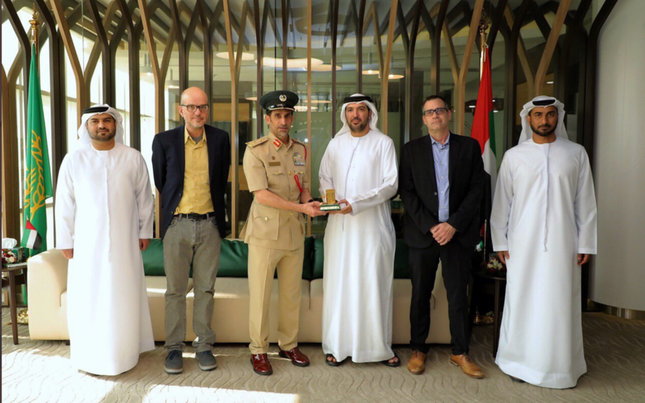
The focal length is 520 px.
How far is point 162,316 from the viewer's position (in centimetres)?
433

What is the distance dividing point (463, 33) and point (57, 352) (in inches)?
199

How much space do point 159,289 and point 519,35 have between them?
14.9ft

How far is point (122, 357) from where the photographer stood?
371 cm

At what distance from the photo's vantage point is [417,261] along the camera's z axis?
388 centimetres

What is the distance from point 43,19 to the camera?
17.9 feet

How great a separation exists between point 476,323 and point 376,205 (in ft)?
6.44

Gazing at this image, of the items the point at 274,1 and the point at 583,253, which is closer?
the point at 583,253

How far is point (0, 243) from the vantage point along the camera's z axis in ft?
4.52

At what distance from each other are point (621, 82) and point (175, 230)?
15.0ft

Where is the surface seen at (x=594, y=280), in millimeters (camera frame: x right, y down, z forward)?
(2898, 842, 5578)

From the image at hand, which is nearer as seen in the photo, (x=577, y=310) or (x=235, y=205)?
(x=577, y=310)

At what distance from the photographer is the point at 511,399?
11.0ft

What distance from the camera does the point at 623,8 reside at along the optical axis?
17.3 feet

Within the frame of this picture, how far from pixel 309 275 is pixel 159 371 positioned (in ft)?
5.38

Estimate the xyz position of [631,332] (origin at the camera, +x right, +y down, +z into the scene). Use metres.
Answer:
(2.87, 1.22, 4.86)

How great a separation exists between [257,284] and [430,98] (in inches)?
73.5

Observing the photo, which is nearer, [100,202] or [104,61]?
[100,202]

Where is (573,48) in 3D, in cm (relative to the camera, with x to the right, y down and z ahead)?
(272, -166, 568)

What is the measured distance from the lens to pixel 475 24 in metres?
5.09

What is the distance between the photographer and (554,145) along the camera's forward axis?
369 centimetres
